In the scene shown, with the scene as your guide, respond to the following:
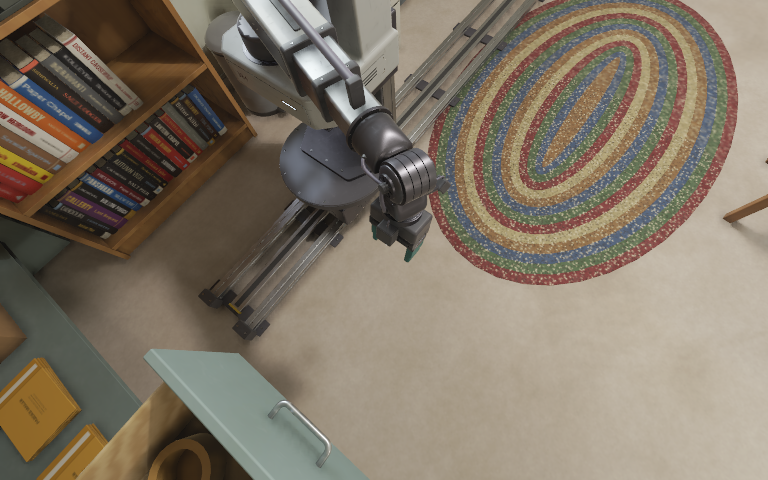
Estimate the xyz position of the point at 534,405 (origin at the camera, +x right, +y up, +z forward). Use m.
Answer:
(0.509, -0.560, 1.083)

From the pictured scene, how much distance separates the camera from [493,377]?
112.2cm

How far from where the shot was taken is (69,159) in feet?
3.459

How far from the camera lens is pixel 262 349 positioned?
1209 mm

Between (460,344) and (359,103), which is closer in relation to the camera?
(359,103)

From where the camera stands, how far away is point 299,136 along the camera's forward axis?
125.7 centimetres

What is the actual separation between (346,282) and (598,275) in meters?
0.971

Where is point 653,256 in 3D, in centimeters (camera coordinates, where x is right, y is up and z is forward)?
(104.0, -6.4, 123.4)

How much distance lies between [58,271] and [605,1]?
3.004 metres

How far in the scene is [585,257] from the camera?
49.12 inches

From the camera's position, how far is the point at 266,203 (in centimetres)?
143.6

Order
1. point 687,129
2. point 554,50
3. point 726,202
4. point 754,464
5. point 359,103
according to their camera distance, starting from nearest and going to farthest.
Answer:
point 359,103
point 754,464
point 726,202
point 687,129
point 554,50

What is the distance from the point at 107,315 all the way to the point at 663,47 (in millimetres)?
2836

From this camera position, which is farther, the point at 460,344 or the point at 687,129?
the point at 687,129

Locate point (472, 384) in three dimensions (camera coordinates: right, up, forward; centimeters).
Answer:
(30.9, -50.5, 111.8)

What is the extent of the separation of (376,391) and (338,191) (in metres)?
0.725

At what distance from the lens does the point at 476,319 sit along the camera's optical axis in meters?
1.195

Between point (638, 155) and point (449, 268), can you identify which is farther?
point (638, 155)

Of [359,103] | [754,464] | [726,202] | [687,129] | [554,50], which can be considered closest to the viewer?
[359,103]

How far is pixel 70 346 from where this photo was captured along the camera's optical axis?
1040mm

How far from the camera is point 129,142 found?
3.865ft

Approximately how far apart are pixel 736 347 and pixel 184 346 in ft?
6.529

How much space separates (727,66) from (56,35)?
2655 mm
